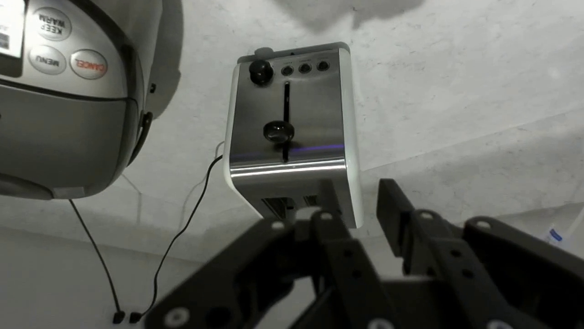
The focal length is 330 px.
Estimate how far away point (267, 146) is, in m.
0.37
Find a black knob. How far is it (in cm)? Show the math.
Location: (260, 67)
Edges: (261, 60), (261, 85)
Span in pixels = 85 − 60 = 25 px
Real span ≈ 2.9 cm
Distance from the camera = focal length × real span / span in pixels = 330 × 2.9 / 25 = 38.3 cm
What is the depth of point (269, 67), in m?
0.41
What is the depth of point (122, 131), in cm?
30.6
